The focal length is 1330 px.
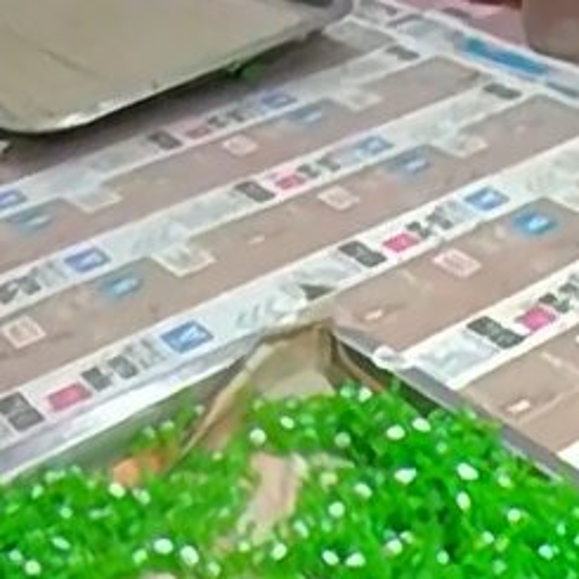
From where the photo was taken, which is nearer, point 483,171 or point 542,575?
point 542,575

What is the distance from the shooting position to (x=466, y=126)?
803 mm

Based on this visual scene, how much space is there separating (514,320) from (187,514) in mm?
189

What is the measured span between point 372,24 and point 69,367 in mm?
428

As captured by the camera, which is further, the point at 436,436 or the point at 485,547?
the point at 436,436

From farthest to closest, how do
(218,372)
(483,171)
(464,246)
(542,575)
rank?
1. (483,171)
2. (464,246)
3. (218,372)
4. (542,575)

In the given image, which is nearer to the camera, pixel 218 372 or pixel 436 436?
pixel 436 436

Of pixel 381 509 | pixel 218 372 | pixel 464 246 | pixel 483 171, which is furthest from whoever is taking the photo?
pixel 483 171

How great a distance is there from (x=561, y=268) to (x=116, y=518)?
0.855 feet

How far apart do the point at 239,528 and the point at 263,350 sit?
88 millimetres

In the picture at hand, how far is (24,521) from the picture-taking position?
50.0cm

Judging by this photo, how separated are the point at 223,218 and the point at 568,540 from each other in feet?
1.120

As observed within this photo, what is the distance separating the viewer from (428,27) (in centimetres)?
94.1

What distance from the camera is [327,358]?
0.574 m

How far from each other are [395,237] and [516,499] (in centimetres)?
25.0

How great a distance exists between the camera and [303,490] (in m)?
0.513

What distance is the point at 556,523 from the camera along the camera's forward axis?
453 mm

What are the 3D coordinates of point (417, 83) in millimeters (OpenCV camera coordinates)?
(84, -136, 870)

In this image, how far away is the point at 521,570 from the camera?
0.436m

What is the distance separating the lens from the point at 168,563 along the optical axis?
0.491 meters

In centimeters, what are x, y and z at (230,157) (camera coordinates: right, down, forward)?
(-3.6, -8.1, 81.5)

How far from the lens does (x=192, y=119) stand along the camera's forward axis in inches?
33.75

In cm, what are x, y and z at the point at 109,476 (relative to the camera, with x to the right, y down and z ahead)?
(-6.8, 7.1, 51.8)
